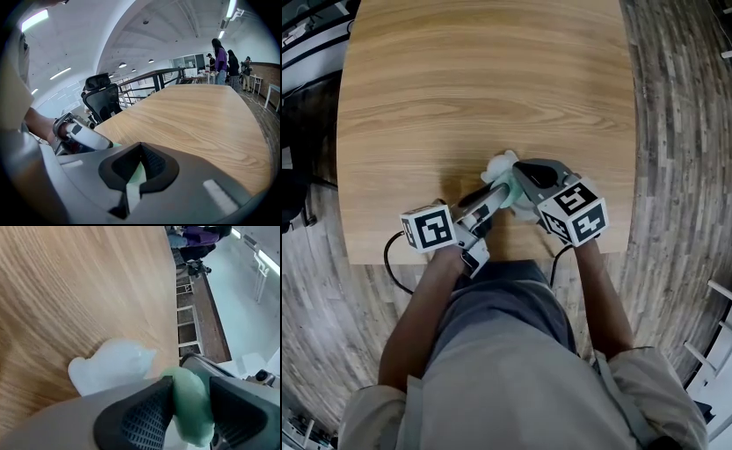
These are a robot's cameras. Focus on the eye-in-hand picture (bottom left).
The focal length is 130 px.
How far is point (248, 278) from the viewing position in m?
3.279

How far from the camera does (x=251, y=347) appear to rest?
2.572 m

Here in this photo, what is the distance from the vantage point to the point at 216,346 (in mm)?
3094

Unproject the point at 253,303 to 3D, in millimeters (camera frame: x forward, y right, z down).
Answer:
(2906, 3272, -931)

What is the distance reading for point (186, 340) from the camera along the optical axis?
3565 millimetres

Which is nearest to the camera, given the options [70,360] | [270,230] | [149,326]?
[70,360]

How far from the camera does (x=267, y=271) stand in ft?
6.375

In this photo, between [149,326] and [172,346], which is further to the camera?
[172,346]

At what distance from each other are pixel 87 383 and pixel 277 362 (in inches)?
137.49

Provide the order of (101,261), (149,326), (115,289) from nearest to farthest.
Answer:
(101,261)
(115,289)
(149,326)

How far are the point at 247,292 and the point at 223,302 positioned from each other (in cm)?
89.4

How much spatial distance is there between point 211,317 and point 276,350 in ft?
7.065

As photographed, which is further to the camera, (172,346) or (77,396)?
(172,346)

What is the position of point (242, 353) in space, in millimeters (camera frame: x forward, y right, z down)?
(2625, 2394, 484)

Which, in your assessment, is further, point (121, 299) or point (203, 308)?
point (203, 308)

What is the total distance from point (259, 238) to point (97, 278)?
509.2 centimetres

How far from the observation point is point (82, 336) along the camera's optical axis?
152mm

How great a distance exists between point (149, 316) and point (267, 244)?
459.3cm

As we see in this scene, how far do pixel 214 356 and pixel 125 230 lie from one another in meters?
3.403

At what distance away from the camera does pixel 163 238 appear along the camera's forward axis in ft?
2.048

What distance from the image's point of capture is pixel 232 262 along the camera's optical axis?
3.926 metres

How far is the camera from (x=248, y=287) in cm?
317.8

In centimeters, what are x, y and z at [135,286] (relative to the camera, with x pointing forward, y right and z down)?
(28.0, -1.3, -10.8)
